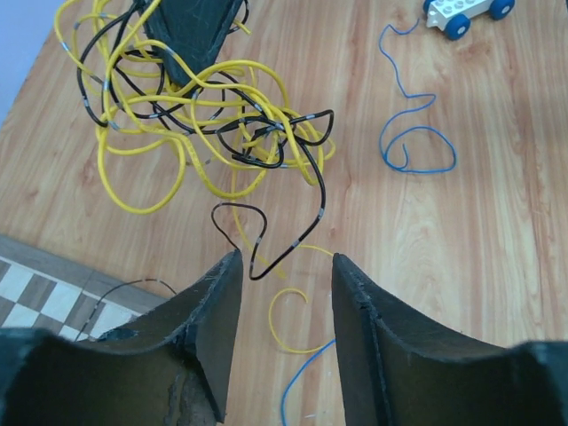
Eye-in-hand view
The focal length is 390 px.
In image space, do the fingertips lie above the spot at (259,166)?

No.

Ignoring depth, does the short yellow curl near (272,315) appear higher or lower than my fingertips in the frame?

The short yellow curl near (272,315) is lower in the frame.

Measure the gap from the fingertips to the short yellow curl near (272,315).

Distance is 22.5 cm.

